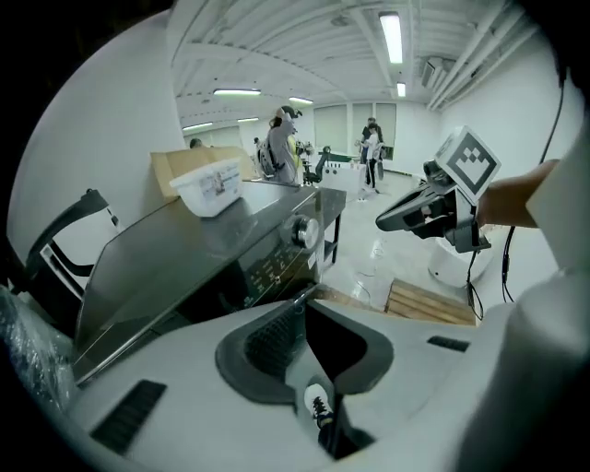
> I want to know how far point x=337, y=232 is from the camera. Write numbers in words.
One hundred twenty-eight centimetres
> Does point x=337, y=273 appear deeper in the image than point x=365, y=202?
No
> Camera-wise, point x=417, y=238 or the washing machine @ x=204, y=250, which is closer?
The washing machine @ x=204, y=250
